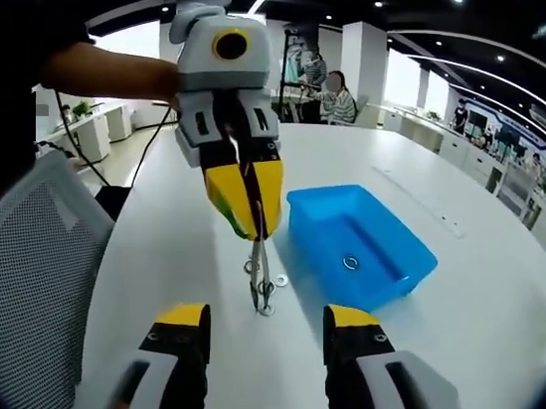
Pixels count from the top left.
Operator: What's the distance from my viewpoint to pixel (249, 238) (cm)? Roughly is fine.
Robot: Roughly 12 cm
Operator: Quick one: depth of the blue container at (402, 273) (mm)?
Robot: Roughly 213 mm
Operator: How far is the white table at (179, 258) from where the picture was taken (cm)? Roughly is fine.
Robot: Roughly 23 cm
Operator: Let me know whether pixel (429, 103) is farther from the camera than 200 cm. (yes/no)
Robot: Yes
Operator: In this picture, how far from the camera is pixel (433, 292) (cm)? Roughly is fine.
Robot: Roughly 19 cm
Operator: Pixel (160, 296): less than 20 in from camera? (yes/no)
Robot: Yes
